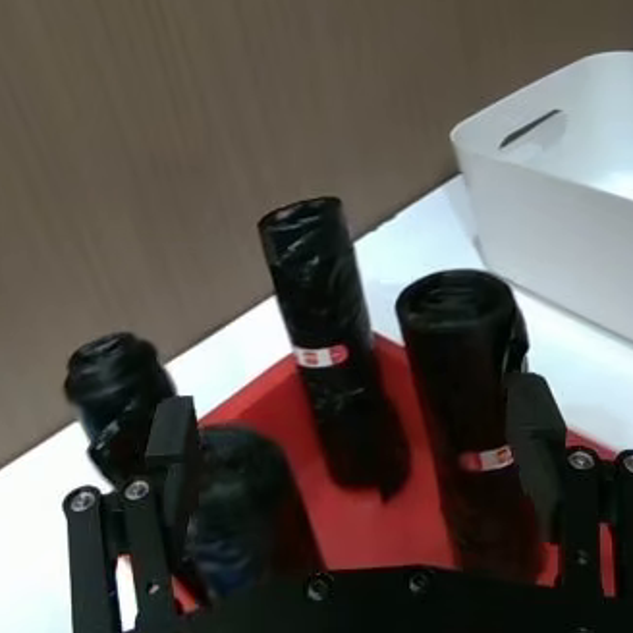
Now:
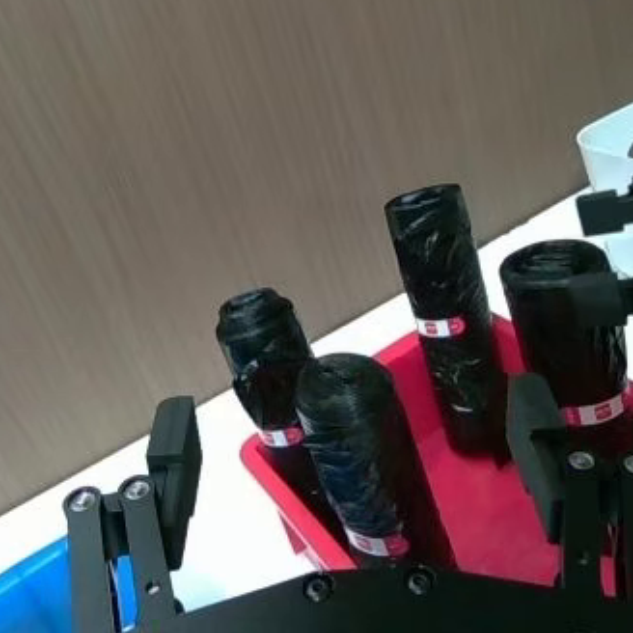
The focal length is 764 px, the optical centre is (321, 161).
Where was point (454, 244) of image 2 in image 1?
[336, 266]
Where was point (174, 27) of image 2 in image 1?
[3, 11]
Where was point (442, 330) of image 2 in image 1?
[324, 360]
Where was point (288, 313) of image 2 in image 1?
[151, 362]
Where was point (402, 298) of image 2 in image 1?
[267, 305]
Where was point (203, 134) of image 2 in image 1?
[41, 135]
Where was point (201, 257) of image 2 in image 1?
[41, 276]
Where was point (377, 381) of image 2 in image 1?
[269, 464]
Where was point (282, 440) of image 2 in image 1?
hidden
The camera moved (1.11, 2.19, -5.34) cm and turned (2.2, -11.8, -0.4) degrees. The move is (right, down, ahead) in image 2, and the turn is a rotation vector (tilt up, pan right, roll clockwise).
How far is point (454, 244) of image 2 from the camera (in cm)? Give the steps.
Match in image 1: (336, 266)
Lens distortion: small
With the camera's turn undone = (336, 266) rotated by (-2.2, 11.8, 0.4) degrees = (496, 300)
Shift in y = 300 − 244 = 56 px
Pixels from centre = 300 − 161 = 139 px
Depth = (focal length × move down − pixels from centre × move ahead) / shift = (764 × 2.19 − 139 × (-5.34)) / 56 = (1673.16 − (-742.26)) / 56 = 2415.42 / 56 = 43.1 cm
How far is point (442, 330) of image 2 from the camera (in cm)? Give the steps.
Match in image 1: (324, 360)
Lens distortion: small
With the camera's turn undone = (324, 360) rotated by (-2.2, 11.8, 0.4) degrees = (483, 397)
Shift in y = 397 − 330 = 67 px
Pixels from centre = 397 − 161 = 236 px
Depth = (focal length × move down − pixels from centre × move ahead) / shift = (764 × 2.19 − 236 × (-5.34)) / 67 = (1673.16 − (-1260.24)) / 67 = 2933.4 / 67 = 43.8 cm
